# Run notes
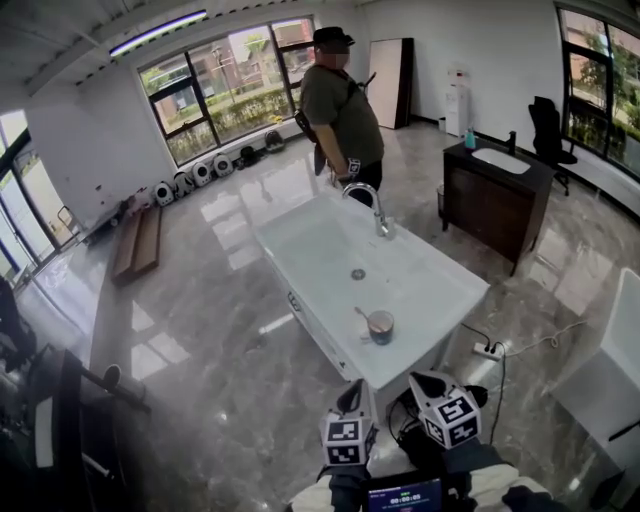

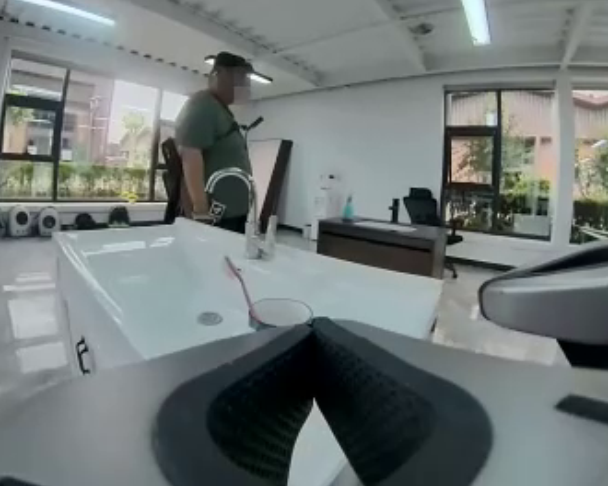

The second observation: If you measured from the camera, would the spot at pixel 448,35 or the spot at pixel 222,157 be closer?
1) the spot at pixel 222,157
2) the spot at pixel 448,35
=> 1
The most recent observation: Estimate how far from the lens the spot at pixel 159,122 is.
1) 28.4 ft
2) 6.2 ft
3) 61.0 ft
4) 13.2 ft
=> 4
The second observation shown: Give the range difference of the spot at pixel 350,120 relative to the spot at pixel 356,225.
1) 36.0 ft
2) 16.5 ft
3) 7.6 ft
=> 3
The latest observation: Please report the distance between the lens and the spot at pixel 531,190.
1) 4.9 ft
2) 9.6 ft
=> 2
